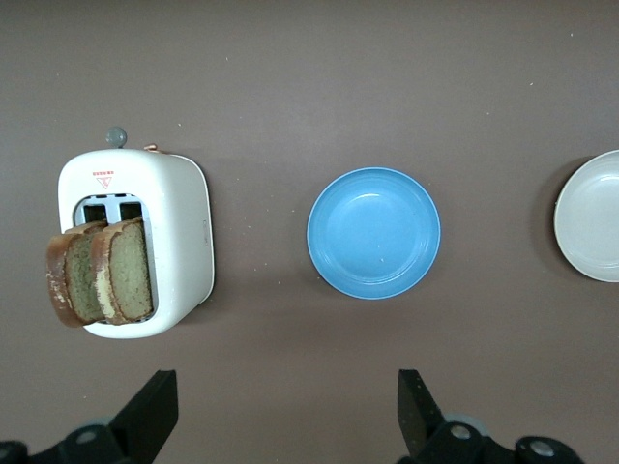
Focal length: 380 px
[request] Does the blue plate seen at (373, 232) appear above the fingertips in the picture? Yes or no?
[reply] Yes.
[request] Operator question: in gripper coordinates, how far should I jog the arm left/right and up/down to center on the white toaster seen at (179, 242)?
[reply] Left 15.1 cm / up 3.0 cm.
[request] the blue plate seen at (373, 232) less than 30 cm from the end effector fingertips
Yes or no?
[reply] No.
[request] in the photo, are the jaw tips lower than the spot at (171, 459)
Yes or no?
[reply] No.
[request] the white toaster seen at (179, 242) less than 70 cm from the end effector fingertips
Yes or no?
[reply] Yes.
